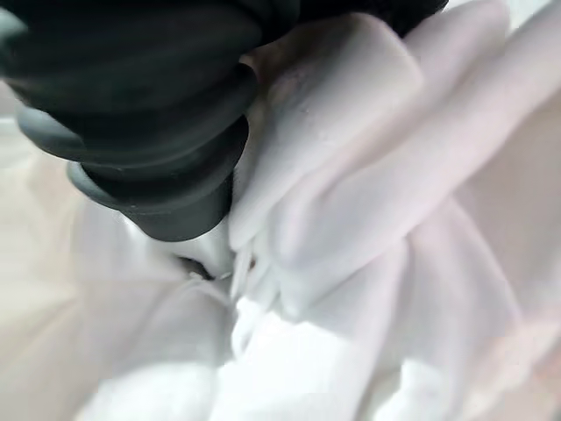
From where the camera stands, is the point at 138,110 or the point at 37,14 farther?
the point at 138,110

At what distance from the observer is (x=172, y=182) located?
0.221 ft

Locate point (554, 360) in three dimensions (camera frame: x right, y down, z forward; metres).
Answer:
(0.082, 0.039, 0.077)

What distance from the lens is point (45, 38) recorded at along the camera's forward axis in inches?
2.01

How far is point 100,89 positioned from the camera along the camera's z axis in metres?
0.060

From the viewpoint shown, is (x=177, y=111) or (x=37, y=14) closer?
(x=37, y=14)

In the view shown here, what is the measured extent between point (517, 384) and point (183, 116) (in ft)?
0.397

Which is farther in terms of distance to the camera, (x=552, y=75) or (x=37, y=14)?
(x=552, y=75)

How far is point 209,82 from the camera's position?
69 millimetres

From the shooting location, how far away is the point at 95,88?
6.0 cm

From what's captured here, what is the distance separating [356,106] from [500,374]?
0.293 feet

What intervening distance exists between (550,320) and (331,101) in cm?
8.6

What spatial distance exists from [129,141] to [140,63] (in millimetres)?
17

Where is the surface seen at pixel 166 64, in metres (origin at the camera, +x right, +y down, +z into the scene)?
(-0.022, -0.035, 0.061)

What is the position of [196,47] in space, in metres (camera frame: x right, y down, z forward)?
(-0.015, -0.039, 0.061)

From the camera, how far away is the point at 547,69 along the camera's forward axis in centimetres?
6.7

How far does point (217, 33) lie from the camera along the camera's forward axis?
0.197 feet

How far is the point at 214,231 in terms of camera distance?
0.076 m

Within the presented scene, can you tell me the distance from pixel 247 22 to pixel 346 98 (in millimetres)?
27

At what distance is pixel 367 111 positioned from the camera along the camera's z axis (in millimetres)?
63
